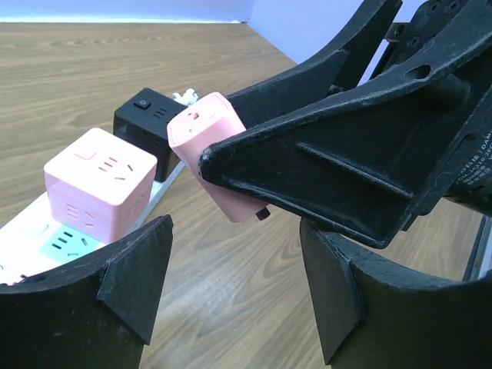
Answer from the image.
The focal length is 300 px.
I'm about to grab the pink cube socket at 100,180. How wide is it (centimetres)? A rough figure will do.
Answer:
~8 cm
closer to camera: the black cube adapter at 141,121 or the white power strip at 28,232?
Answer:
The white power strip
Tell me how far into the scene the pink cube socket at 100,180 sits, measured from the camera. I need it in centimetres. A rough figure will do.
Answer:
~21 cm
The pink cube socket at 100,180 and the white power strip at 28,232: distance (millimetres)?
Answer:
~76 mm
